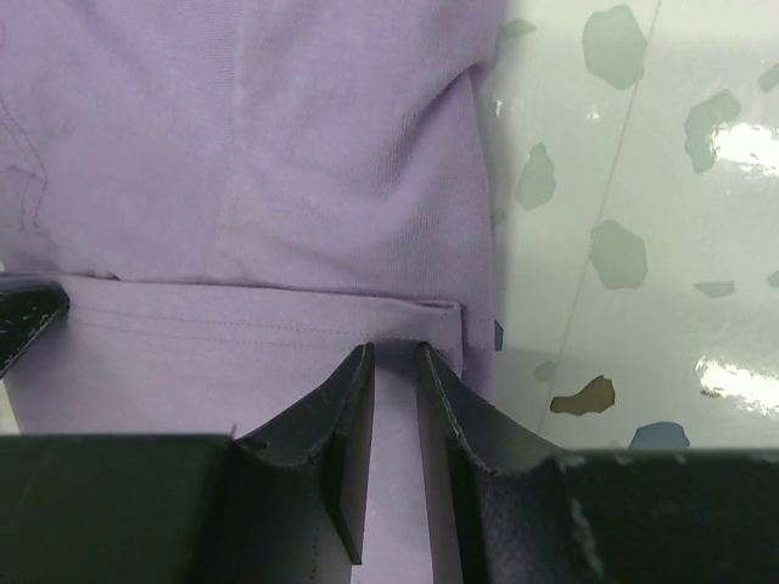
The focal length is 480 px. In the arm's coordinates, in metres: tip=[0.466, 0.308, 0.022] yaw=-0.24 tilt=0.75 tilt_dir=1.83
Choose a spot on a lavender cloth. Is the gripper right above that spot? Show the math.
Lavender cloth: at (245, 181)
Where the gripper would land: (403, 350)
Gap right in the image ≈ -0.055 m
Gap up in the image ≈ 0.053 m
Image right, in the arm's axes = (cos(yaw), sin(yaw)) = (cos(-0.24), sin(-0.24)) = (0.971, -0.238)
Image up, in the arm's axes = (-sin(yaw), cos(yaw)) = (0.238, 0.971)
Move = gap right × image right + gap up × image up = -0.055 × (0.971, -0.238) + 0.053 × (0.238, 0.971) = (-0.041, 0.065) m
Goal = tip + move = (0.466, 0.308) + (-0.041, 0.065) = (0.425, 0.373) m
Distance to move = √((-0.041)² + 0.065²) = 0.077 m
Lined up (within 0.02 m)? 0.077 ≥ 0.02, so no
